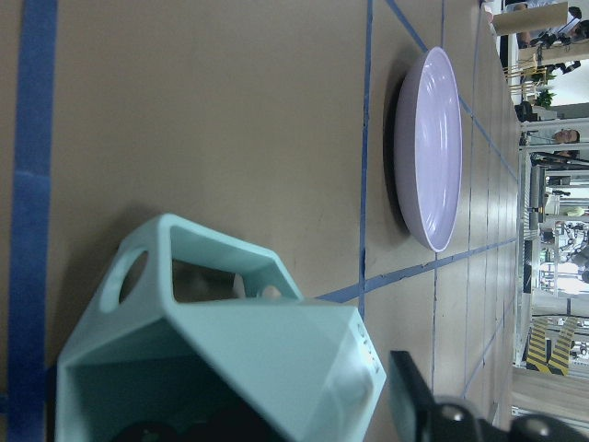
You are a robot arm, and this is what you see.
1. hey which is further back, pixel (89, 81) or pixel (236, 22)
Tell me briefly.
Pixel (236, 22), I'd say.
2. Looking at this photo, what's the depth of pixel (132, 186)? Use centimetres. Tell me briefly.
About 14.6 cm.
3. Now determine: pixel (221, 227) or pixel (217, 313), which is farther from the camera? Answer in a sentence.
It would be pixel (221, 227).
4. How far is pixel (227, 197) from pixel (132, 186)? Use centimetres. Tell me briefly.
Around 5.0 cm, point to point.
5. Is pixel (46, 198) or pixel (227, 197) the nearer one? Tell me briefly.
Pixel (46, 198), I think.
